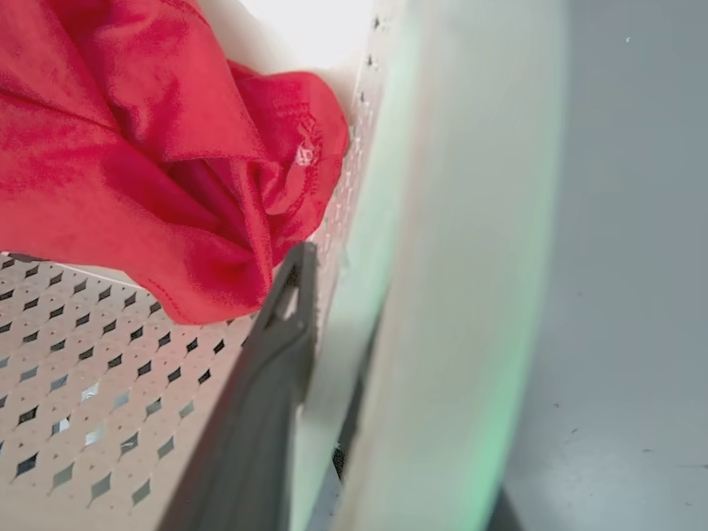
the depth at the point at [649, 396]?
Options: 52.0 centimeters | 87.1 centimeters
-> 52.0 centimeters
the depth at the point at [574, 456]?
Options: 546.6 centimeters | 255.4 centimeters | 119.3 centimeters | 55.8 centimeters
-> 55.8 centimeters
the depth at the point at [559, 308]?
Options: 49.3 centimeters | 26.4 centimeters
-> 49.3 centimeters
the depth at the point at [614, 184]?
Options: 45.0 centimeters | 31.2 centimeters | 64.9 centimeters | 21.6 centimeters
-> 45.0 centimeters
the depth at the point at [588, 494]?
Options: 26.6 centimeters | 12.3 centimeters | 124.5 centimeters | 57.6 centimeters
-> 57.6 centimeters
the depth at the point at [699, 489]?
Options: 103.7 centimeters | 55.8 centimeters
-> 55.8 centimeters
In this picture, how far from the camera is the point at [602, 47]?
Options: 6.7 centimeters | 41.3 centimeters | 12.3 centimeters | 22.5 centimeters
-> 41.3 centimeters
Estimate how far the point at [614, 184] lies from the point at [699, 489] in the physical scene.
Options: 18.1 centimeters | 36.2 centimeters
-> 36.2 centimeters
